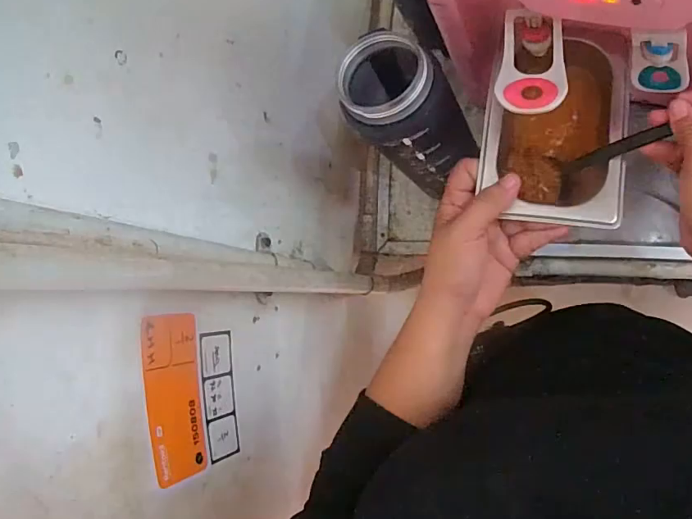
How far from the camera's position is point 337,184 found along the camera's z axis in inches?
23.40

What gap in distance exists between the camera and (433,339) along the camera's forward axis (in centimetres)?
36.7

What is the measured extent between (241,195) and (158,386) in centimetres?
17.4

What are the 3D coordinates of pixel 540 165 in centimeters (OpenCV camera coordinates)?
(15.1, -7.8, 37.9)

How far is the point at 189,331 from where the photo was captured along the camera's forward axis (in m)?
0.363

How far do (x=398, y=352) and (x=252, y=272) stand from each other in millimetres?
128

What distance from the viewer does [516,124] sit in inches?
16.26

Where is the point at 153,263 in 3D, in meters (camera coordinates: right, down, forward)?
(-0.111, -0.001, 0.275)

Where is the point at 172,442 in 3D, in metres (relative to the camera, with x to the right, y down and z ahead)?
(-0.130, 0.121, 0.330)

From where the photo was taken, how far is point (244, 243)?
43.1cm

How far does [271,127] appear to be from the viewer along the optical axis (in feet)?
1.528

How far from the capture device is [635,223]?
0.475m

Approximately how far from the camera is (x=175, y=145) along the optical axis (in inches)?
13.90

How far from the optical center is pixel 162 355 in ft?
1.097
